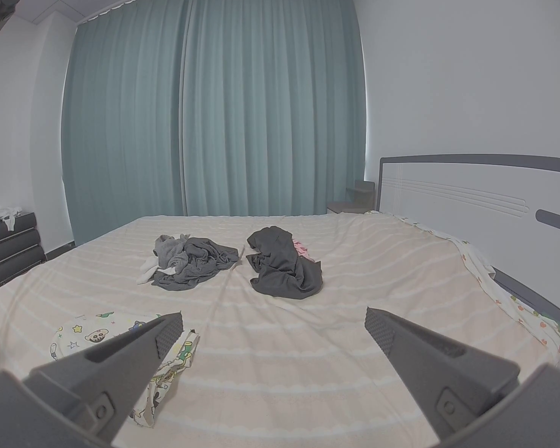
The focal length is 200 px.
From the look of it, point (433, 308) is 42 cm from the camera.
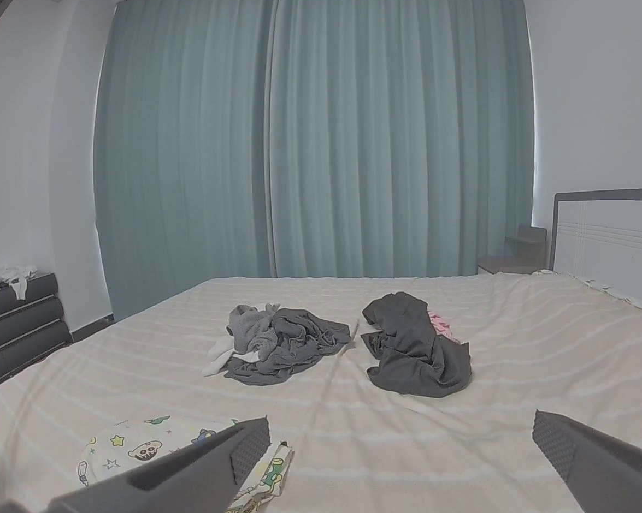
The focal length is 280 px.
From the look of it, point (369, 191) is 169 cm from the camera.
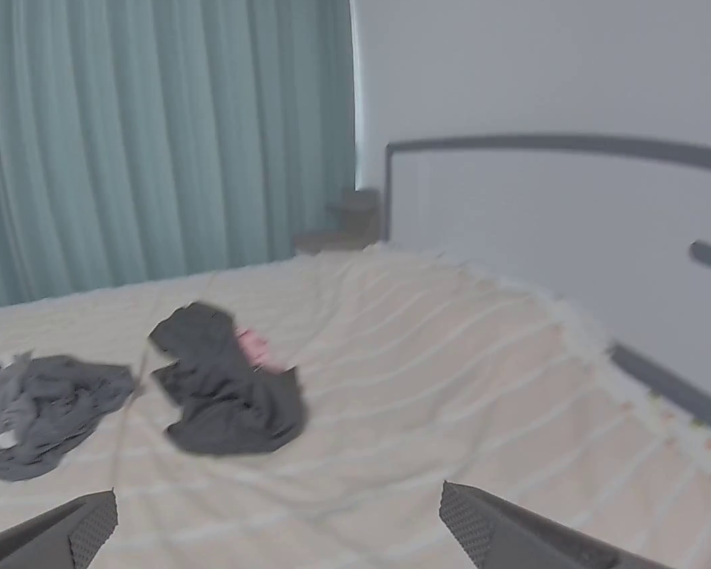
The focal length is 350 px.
From the look of it, point (448, 221) is 122 cm from the camera.
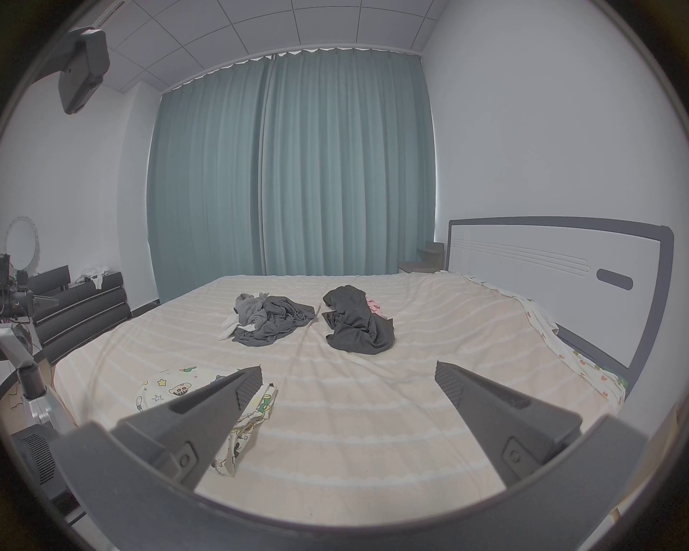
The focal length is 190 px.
From the look of it, point (322, 424) is 29 cm from the camera.
